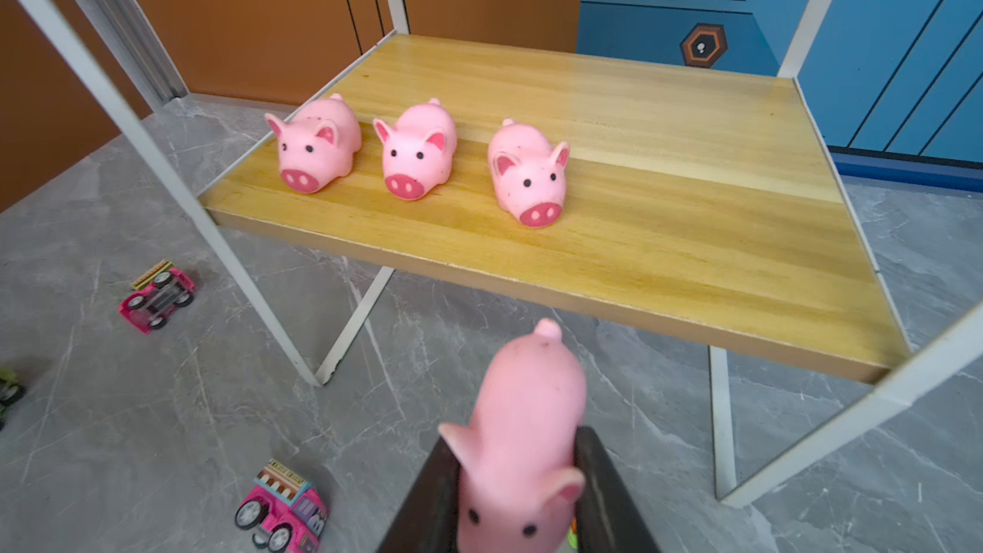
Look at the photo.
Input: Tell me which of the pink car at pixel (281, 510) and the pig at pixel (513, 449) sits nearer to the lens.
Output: It's the pig.
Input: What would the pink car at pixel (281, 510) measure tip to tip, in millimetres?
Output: I'd put the pink car at pixel (281, 510) at 45 millimetres.
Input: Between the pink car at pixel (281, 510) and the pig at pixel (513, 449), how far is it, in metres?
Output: I'd say 0.216 metres.
